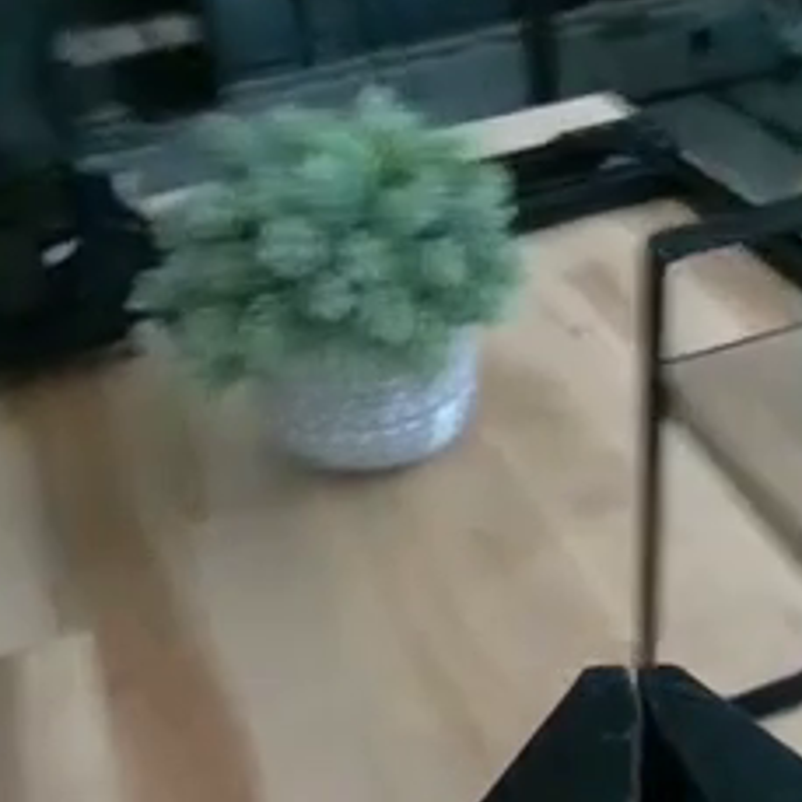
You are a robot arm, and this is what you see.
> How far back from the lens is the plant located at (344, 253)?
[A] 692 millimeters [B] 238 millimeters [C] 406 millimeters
C
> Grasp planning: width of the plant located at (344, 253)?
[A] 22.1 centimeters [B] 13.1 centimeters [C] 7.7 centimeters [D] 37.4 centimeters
B
